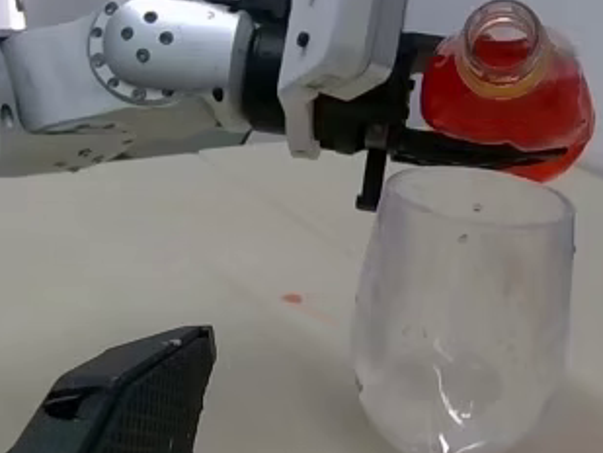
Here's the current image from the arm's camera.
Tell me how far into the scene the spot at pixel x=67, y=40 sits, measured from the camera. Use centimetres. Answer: 34.1 cm
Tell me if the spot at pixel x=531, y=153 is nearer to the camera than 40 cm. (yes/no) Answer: Yes
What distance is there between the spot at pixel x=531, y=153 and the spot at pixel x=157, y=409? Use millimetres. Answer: 252 mm
